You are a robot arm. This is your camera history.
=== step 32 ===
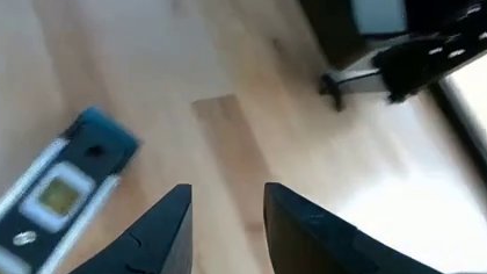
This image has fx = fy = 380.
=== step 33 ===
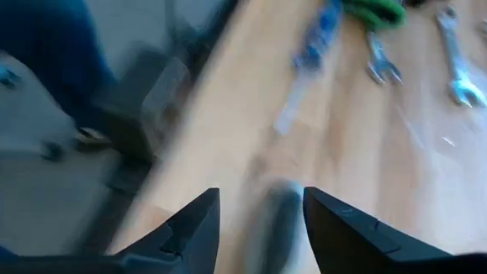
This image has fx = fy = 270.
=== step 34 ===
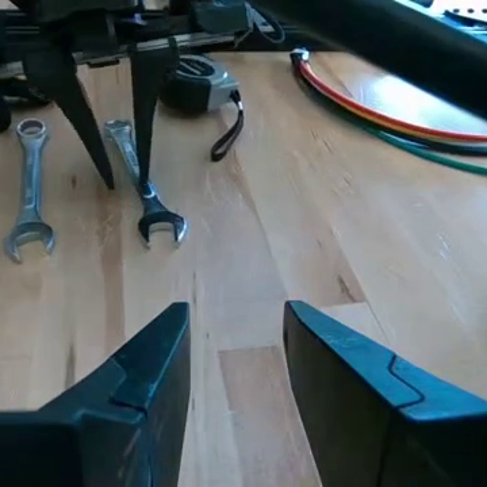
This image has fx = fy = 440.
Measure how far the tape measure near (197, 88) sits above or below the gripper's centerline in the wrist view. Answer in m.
up by 0.050 meters
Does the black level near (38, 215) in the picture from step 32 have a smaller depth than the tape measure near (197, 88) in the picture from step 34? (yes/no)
yes
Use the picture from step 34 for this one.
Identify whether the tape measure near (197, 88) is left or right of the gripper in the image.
left
